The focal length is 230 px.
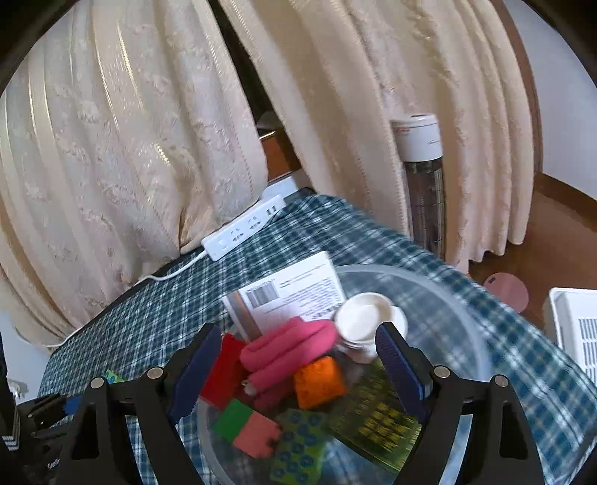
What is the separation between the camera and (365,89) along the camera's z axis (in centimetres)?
31.4

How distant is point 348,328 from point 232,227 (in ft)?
1.042

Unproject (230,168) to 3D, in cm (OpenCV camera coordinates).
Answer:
(-11.7, -15.9, 35.5)

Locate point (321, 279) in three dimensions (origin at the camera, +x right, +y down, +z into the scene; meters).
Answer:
(0.019, 0.015, 0.202)

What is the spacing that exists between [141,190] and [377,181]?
48.4 centimetres

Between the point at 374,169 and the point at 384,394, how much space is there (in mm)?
430

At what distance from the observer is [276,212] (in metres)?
0.461

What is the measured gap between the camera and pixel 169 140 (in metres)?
0.378

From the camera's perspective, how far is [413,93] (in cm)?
48.6

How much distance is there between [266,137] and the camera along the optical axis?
0.470 m

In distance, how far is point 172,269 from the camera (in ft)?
1.565

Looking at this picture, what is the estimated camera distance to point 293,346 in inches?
6.52

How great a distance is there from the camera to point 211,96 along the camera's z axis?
284 mm

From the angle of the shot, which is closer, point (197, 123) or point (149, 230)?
point (197, 123)

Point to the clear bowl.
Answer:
(459, 321)

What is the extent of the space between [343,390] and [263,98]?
1.797 ft

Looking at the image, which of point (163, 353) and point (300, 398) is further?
point (163, 353)

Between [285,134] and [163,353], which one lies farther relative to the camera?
[285,134]
